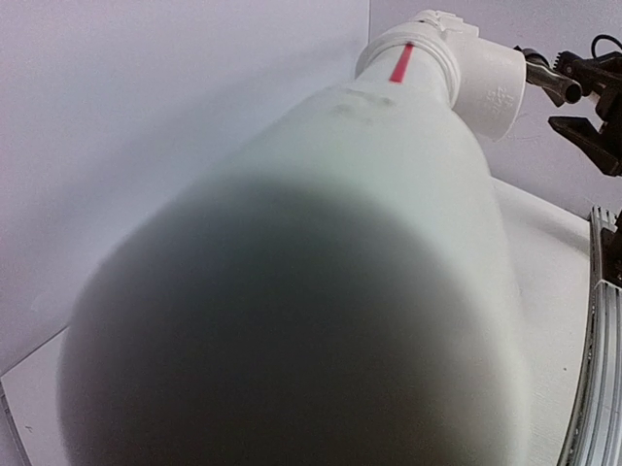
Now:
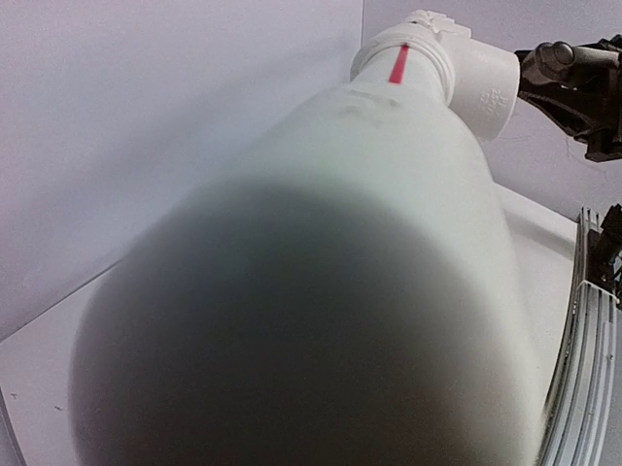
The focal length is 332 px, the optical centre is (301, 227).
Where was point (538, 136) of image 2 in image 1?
[549, 135]
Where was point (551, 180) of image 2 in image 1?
[562, 178]
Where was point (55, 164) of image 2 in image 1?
[60, 179]
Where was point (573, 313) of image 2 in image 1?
[593, 312]
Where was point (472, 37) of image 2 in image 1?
[480, 36]
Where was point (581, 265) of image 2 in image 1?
[597, 264]
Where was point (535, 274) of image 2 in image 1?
[554, 275]
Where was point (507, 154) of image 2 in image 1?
[518, 154]
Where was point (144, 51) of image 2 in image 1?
[152, 55]
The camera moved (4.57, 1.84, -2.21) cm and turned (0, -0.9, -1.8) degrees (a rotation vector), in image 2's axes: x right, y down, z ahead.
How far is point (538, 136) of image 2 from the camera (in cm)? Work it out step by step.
Match in image 1: (549, 135)
Lens distortion: too large to triangulate
Estimated depth ≈ 67.2 cm
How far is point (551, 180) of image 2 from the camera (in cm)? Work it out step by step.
Match in image 1: (562, 178)
Lens distortion: too large to triangulate
Estimated depth ≈ 69.4 cm
